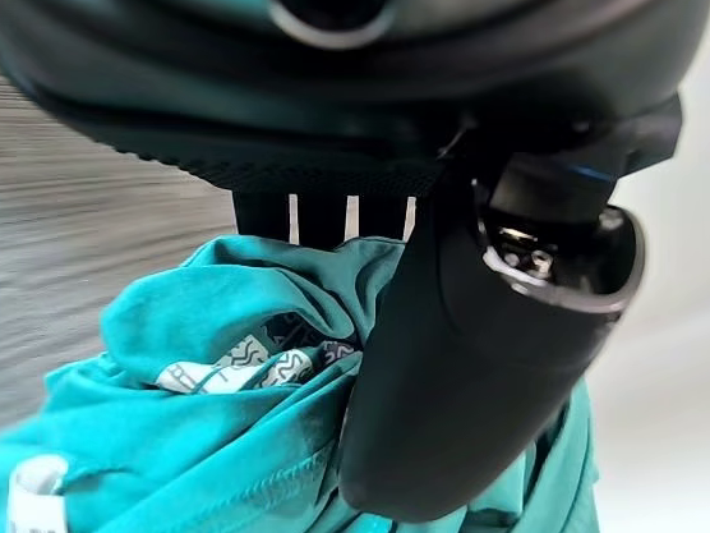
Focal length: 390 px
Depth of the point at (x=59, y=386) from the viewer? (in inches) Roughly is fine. about 5in
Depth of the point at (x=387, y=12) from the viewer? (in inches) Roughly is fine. about 2in
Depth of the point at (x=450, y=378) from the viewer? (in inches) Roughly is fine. about 3in
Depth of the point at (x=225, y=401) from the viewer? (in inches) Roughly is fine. about 4in
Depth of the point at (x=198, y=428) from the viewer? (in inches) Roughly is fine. about 4in
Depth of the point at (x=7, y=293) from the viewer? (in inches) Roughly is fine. about 20in
